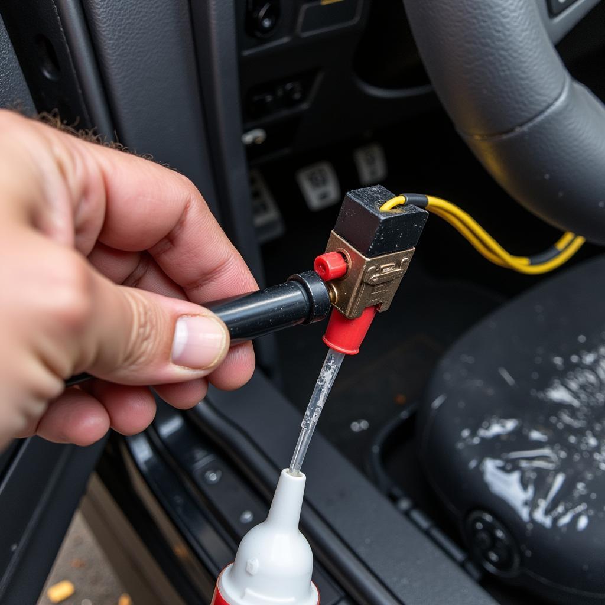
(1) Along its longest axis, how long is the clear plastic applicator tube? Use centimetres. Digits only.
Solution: 4.4
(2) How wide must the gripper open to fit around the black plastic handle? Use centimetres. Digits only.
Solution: 1.3
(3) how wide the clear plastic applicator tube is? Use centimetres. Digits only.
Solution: 0.5
